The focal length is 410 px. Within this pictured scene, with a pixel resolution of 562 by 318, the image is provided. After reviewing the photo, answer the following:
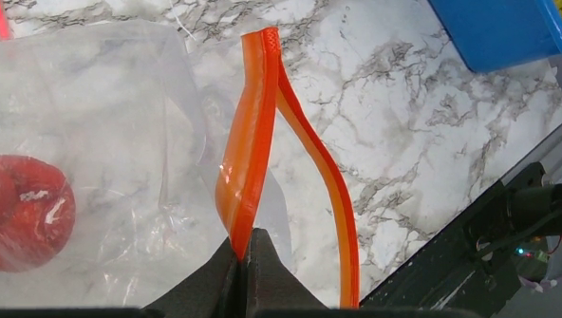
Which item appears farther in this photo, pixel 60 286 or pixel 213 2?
pixel 213 2

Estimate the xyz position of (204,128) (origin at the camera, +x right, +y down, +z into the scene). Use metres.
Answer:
(-0.065, -0.025, 0.351)

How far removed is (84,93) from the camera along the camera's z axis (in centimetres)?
30.7

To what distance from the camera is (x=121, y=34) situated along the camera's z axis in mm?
332

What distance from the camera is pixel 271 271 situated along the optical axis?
99 millimetres

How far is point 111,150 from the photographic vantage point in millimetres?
309

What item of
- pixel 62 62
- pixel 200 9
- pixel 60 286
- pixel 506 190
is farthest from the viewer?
pixel 506 190

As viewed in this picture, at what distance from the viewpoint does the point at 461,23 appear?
52.7 centimetres

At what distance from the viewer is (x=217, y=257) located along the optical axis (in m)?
0.111

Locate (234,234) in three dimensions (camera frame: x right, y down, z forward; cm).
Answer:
(-1.3, 2.1, 11.3)

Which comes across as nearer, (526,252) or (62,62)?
(62,62)

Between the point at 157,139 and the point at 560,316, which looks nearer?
the point at 157,139

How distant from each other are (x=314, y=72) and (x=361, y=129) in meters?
0.078

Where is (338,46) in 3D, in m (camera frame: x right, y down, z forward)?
(0.061, -0.120, 0.450)

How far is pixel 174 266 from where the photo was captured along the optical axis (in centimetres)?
31.3

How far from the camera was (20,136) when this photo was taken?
0.916 feet

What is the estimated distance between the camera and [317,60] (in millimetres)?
431

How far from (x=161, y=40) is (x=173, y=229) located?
6.24 inches

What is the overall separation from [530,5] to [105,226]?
468 millimetres

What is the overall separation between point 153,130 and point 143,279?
0.117m

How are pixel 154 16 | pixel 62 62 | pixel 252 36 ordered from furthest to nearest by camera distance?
pixel 154 16
pixel 62 62
pixel 252 36

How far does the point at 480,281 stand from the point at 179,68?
1.357 feet

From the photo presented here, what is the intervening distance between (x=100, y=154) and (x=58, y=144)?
2.9cm
